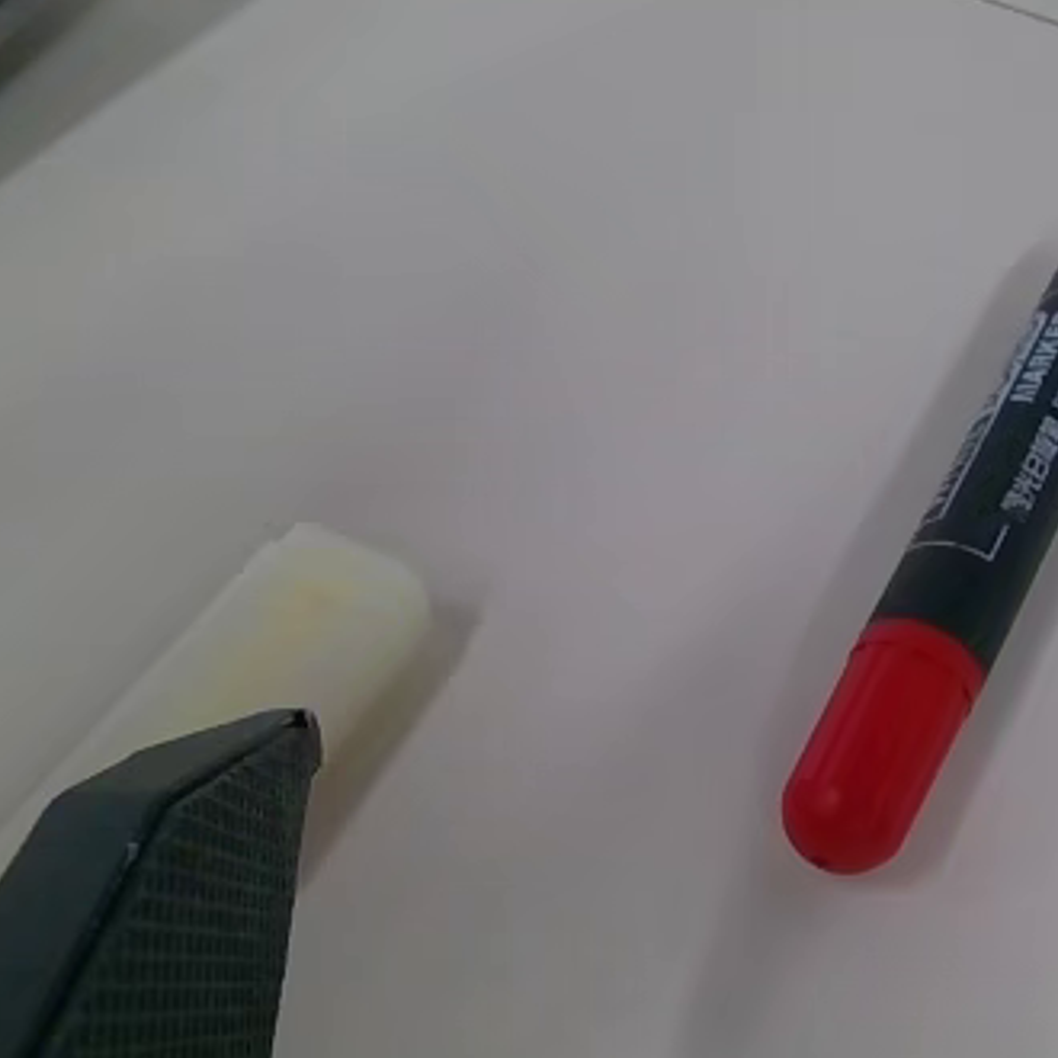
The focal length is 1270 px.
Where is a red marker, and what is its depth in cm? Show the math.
Location: (928, 646)
Endpoints: (920, 524), (1032, 580)
Size in pixels = sqrt((1032 - 920)^2 + (580 - 524)^2) = 125 px
Physical size: about 1.8 cm
Depth = focal length * physical size / size in pixels = 1270 * 1.8 / 125 = 18.3 cm
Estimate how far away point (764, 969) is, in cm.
15.8
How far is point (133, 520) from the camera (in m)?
0.197
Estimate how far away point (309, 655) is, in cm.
18.2
